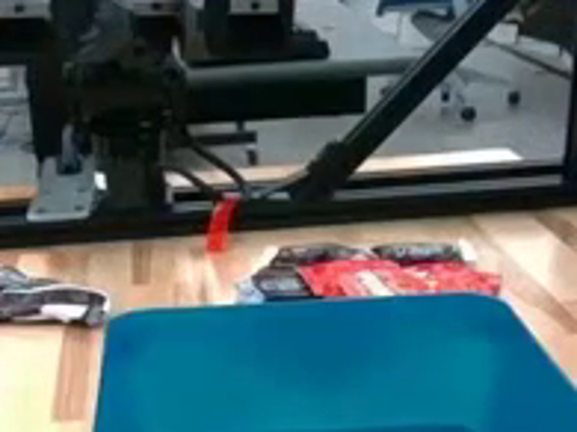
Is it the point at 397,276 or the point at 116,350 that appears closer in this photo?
the point at 116,350

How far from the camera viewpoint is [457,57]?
76.6 cm

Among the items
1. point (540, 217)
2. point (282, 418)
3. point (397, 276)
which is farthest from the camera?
point (540, 217)

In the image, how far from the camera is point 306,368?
1.539 feet

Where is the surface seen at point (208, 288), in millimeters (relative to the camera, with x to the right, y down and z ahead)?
(-56, 50, 660)

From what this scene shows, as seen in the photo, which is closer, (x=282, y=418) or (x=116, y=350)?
(x=116, y=350)

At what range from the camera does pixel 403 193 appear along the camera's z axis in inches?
31.04

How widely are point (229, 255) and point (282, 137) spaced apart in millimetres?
484

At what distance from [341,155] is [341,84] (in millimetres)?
344

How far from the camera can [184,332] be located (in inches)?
17.96

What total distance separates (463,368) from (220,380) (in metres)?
0.116

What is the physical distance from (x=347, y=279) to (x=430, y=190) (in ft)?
0.616

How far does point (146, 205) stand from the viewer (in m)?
0.759

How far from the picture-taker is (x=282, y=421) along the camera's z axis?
47.3cm

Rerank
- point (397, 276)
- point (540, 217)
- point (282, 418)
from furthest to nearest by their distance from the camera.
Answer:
point (540, 217) > point (397, 276) > point (282, 418)

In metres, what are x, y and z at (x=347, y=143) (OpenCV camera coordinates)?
(0.042, -0.055, 0.775)

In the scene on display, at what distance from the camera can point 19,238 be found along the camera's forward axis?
2.435 ft

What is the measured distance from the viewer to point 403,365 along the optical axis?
1.556 feet

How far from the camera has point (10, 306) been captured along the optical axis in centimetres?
61.7

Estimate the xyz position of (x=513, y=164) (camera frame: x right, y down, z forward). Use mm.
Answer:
(181, -40, 851)

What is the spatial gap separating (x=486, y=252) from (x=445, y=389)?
24.8cm

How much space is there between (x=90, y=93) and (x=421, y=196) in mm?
272

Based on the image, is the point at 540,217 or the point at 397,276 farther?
the point at 540,217
